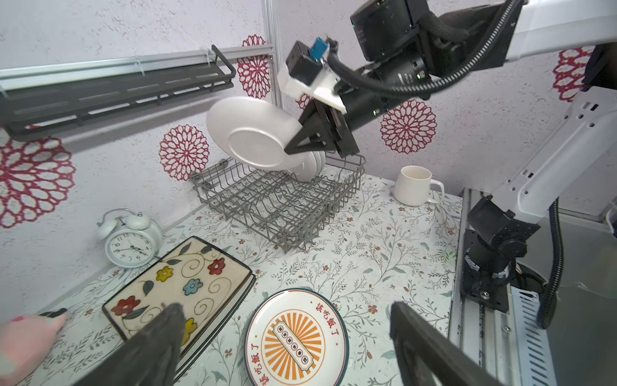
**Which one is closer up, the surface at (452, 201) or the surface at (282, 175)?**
The surface at (452, 201).

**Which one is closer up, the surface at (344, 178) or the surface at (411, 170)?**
The surface at (411, 170).

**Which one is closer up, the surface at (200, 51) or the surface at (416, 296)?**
The surface at (416, 296).

